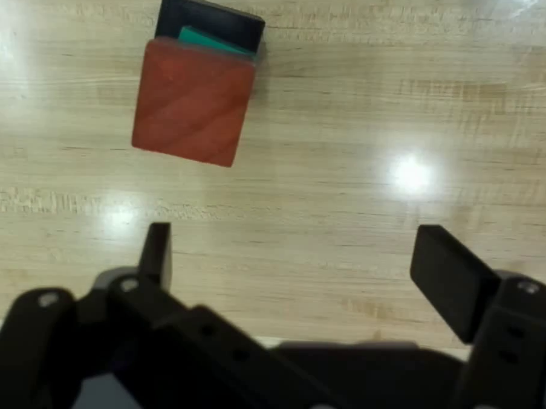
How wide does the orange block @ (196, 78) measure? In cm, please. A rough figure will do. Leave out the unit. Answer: 5
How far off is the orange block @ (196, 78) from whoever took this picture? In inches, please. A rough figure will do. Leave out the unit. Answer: 8
